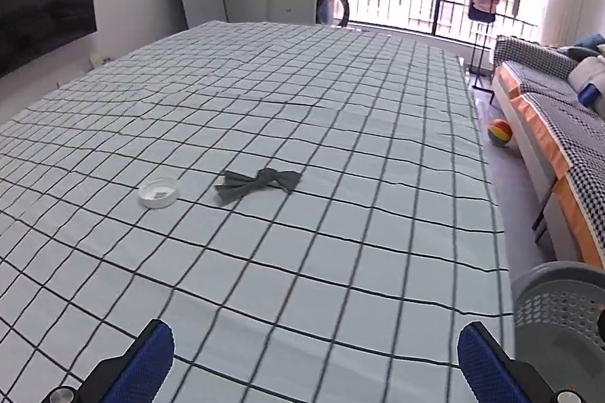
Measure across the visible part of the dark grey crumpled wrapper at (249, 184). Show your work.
Real span ≈ 8.2 cm
Edge pixels: (215, 187), (300, 180)
Apparent span = √((300 - 215)² + (187 - 180)²) = 85 px
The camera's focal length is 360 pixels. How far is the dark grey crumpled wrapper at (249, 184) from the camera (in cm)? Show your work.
Depth = focal length · real span / apparent span = 360 · 8.2 / 85 = 34.7 cm
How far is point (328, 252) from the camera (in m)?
0.281
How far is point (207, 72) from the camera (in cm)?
61.1
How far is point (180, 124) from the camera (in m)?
0.439
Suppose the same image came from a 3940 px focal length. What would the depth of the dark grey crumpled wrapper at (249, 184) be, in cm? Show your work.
Depth = focal length · real span / apparent span = 3940 · 8.2 / 85 = 380.1 cm
